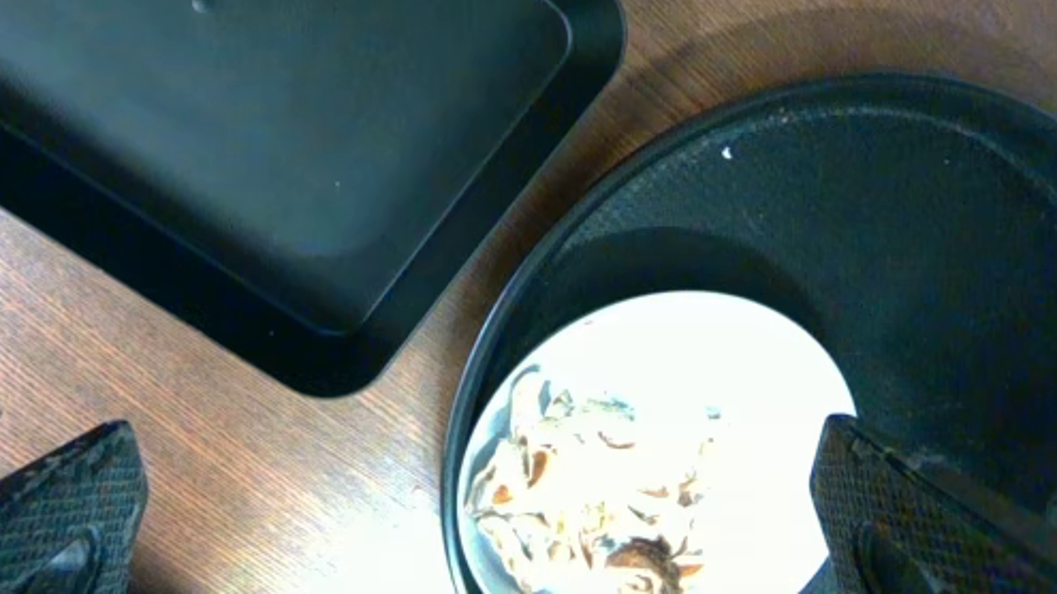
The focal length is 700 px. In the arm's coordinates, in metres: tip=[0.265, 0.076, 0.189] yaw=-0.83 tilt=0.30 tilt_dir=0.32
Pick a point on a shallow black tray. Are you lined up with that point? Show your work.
Shallow black tray: pixel (208, 63)
Where the gripper would land: (425, 203)
Error right in the image ~ -0.083 m
Error up in the image ~ 0.057 m
Image right, in the arm's axes = (cos(yaw), sin(yaw)) = (cos(-0.83), sin(-0.83)) = (0.675, -0.738)
Image up, in the arm's axes = (-sin(yaw), cos(yaw)) = (0.738, 0.675)
Move = error right * image right + error up * image up = -0.083 * (0.675, -0.738) + 0.057 * (0.738, 0.675) = (-0.014, 0.100) m
Target = tip + move = (0.265, 0.076) + (-0.014, 0.100) = (0.251, 0.176) m
Distance to move = sqrt((-0.014)**2 + 0.100**2) = 0.101 m
Lined up (within 0.02 m)? 0.101 >= 0.02, so no
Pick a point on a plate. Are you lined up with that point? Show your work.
Plate: pixel (739, 362)
Where the gripper would land: (425, 203)
Error right in the image ~ 0.142 m
Error up in the image ~ -0.074 m
Image right, in the arm's axes = (cos(yaw), sin(yaw)) = (cos(-0.83), sin(-0.83)) = (0.675, -0.738)
Image up, in the arm's axes = (-sin(yaw), cos(yaw)) = (0.738, 0.675)
Move = error right * image right + error up * image up = 0.142 * (0.675, -0.738) + (-0.074) * (0.738, 0.675) = (0.041, -0.155) m
Target = tip + move = (0.265, 0.076) + (0.041, -0.155) = (0.306, -0.079) m
Distance to move = sqrt(0.041**2 + (-0.155)**2) = 0.160 m
Lined up (within 0.02 m)? 0.160 >= 0.02, so no
